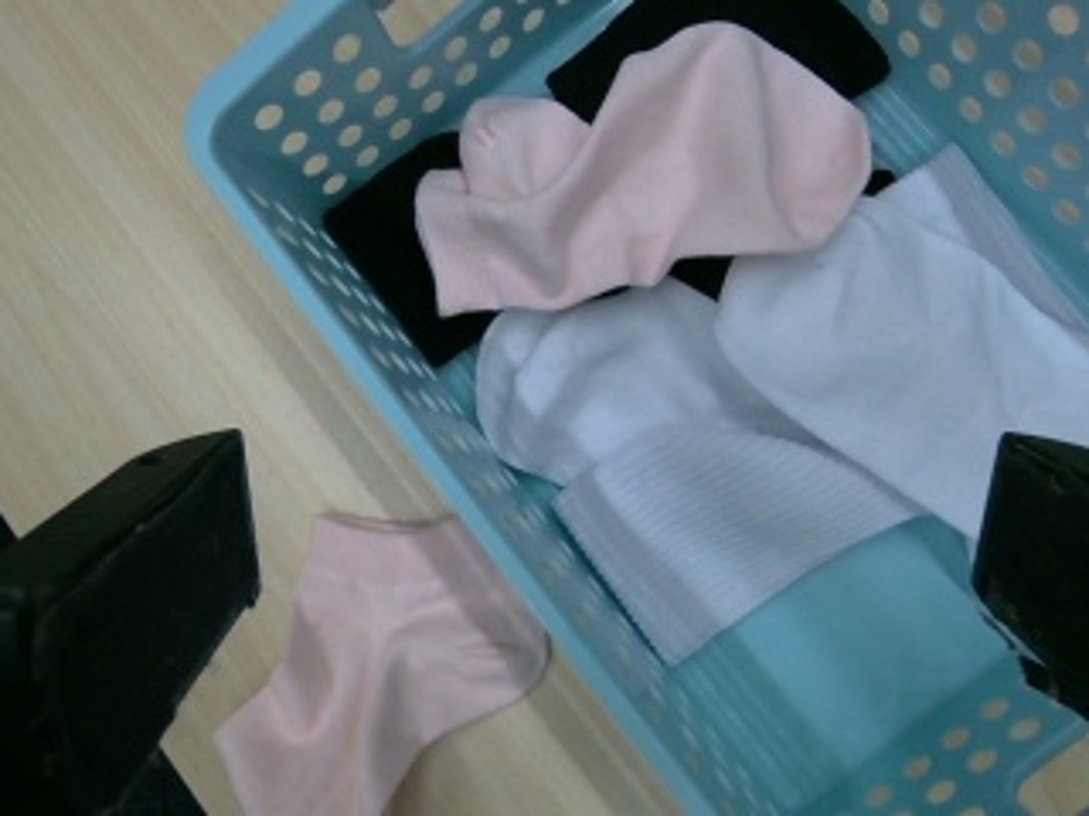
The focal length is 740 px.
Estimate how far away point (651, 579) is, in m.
0.246
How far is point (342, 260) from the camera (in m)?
0.251
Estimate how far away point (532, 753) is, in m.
0.260
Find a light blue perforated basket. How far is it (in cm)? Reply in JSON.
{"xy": [852, 708], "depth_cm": 24.9}
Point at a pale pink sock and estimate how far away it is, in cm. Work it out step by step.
Position in the image: (716, 164)
Opposite edges: (419, 218), (855, 112)
Size in the image = sqrt((855 - 419)^2 + (218 - 112)^2) = 449 px
True size: about 14.4 cm
Depth = focal length * true size / size in the image = 740 * 14.4 / 449 = 23.7 cm
